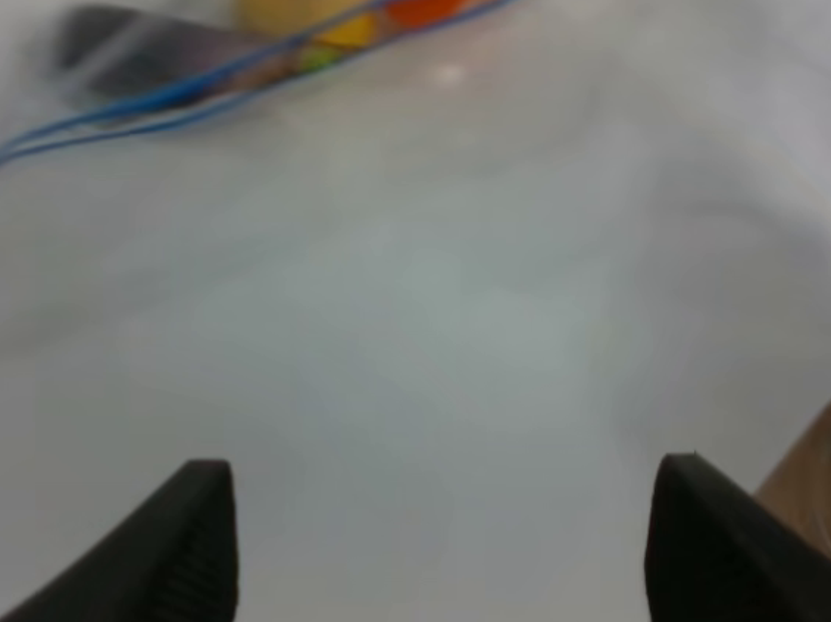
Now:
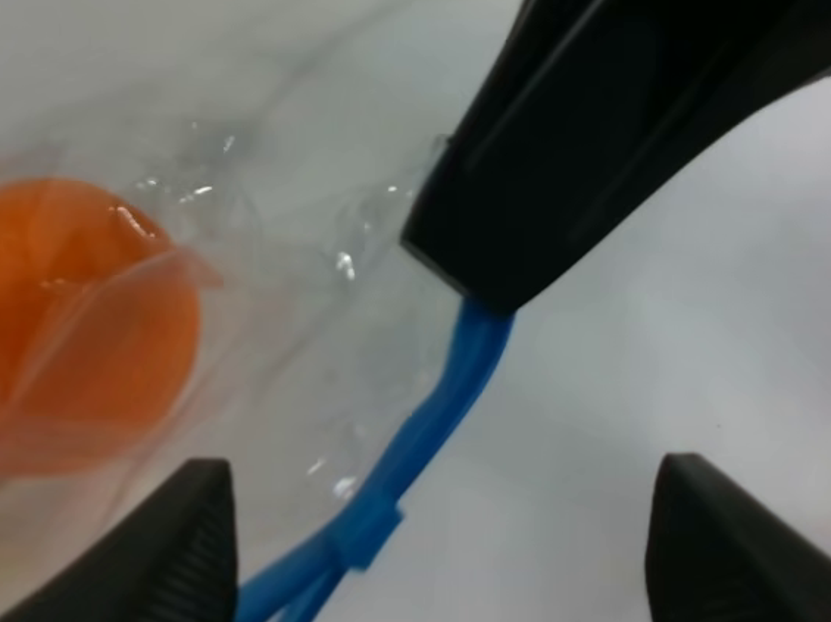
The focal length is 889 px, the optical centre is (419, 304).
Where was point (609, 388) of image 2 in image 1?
[665, 126]
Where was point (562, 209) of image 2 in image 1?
out of view
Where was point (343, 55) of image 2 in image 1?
out of view
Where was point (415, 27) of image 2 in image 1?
out of view
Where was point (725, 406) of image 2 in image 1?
[729, 148]
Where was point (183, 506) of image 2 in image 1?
on the gripper
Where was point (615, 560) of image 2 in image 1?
[639, 196]
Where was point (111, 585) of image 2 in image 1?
on the gripper
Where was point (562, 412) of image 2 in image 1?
[635, 130]
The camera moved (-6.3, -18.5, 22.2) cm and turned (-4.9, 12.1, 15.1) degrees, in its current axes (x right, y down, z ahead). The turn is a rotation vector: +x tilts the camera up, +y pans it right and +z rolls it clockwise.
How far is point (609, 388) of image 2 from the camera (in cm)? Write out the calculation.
Match in image 1: (665, 126)
Lens distortion: small
Without the rotation = (665, 126) rotated by (4.9, -12.1, -15.1) degrees = (413, 19)
Shift in y = 19 - 388 = -369 px
Pixels from centre = 19 - 304 = -285 px
Depth = (focal length * move down - pixels from centre * move ahead) / shift = (889 * (-18.5) - (-285) * 22.2) / (-369) = (-16446.5 - (-6327)) / (-369) = -10119.5 / (-369) = 27.4 cm
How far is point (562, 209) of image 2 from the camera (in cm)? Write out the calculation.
Match in image 1: out of view, so can't triangulate
Depth ~ 13.4 cm
